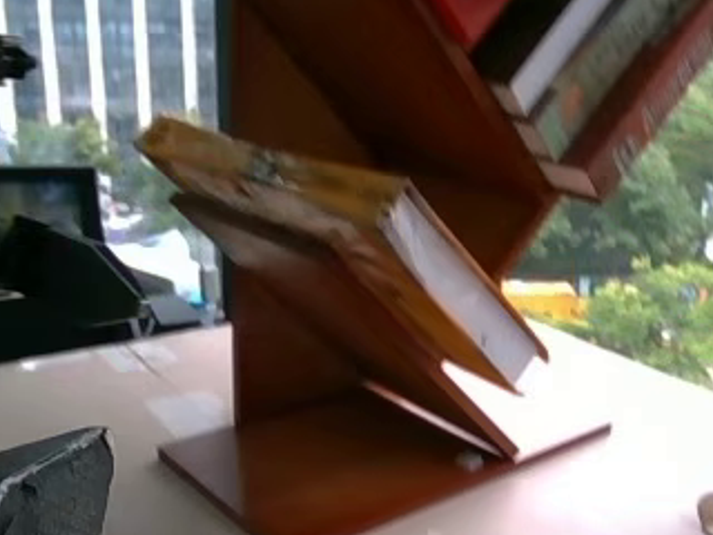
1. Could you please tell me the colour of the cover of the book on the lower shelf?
Yellow-orange
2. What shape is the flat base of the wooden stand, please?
Rectangular
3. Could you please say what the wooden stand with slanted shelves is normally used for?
Holding and displaying books
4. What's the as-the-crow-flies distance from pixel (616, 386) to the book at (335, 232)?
38.0 centimetres
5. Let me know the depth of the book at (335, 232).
41.5 centimetres
